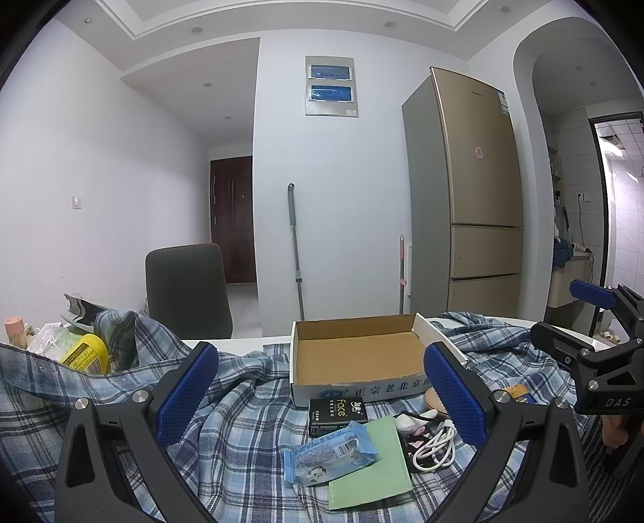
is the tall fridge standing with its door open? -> no, it's closed
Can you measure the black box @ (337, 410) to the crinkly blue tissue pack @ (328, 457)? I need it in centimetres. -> It's about 8 centimeters.
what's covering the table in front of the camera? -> a rumpled plaid cloth is spread over it.
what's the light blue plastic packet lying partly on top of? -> a flat green piece
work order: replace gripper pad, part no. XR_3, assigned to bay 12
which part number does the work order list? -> the part number listed is XR_3.
